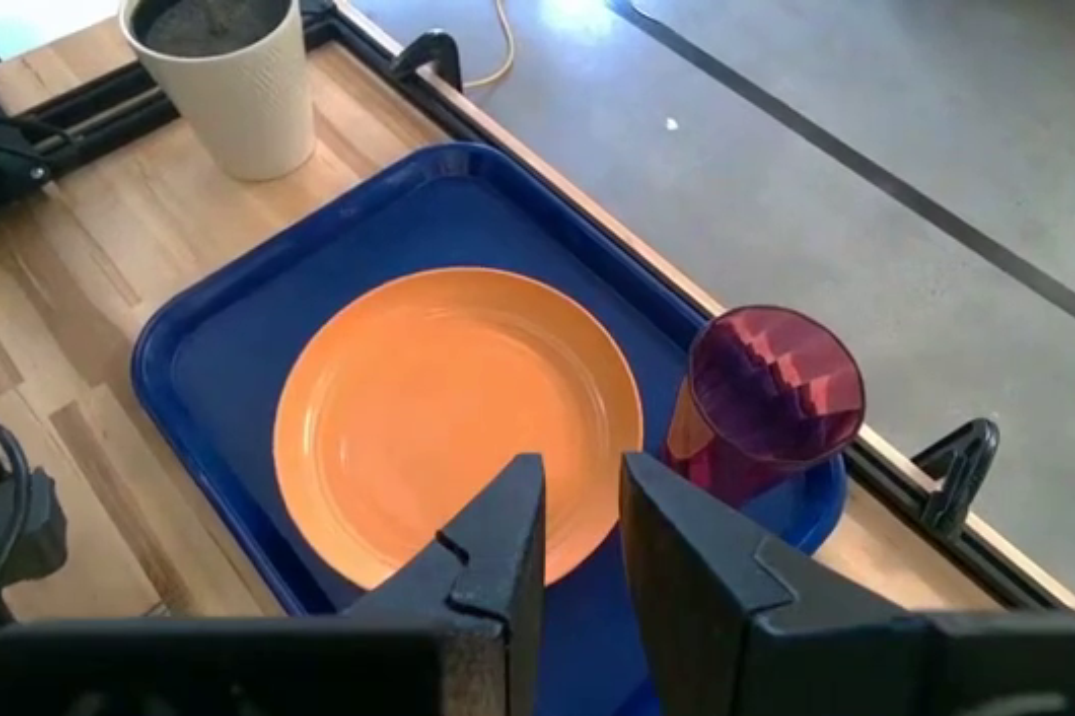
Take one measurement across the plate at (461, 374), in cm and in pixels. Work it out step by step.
True span ≈ 24.9 cm
Edges: (274, 431), (641, 422)
Span in the image = √((641 − 274)² + (431 − 422)²) = 367 px
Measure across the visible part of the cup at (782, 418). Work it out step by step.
True span ≈ 8.3 cm
Edges: (688, 362), (836, 451)
Span in the image = √((836 − 688)² + (451 − 362)²) = 173 px
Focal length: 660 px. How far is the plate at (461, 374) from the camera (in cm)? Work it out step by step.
Distance = focal length × true span / span in the image = 660 × 24.9 / 367 = 44.8 cm
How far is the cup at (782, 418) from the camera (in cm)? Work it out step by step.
Distance = focal length × true span / span in the image = 660 × 8.3 / 173 = 31.7 cm
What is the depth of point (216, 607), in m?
0.423
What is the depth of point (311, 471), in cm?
44.3
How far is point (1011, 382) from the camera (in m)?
1.552
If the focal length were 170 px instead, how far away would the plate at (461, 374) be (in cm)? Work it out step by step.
Distance = focal length × true span / span in the image = 170 × 24.9 / 367 = 11.5 cm
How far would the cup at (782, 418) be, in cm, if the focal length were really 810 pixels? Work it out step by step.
Distance = focal length × true span / span in the image = 810 × 8.3 / 173 = 38.9 cm
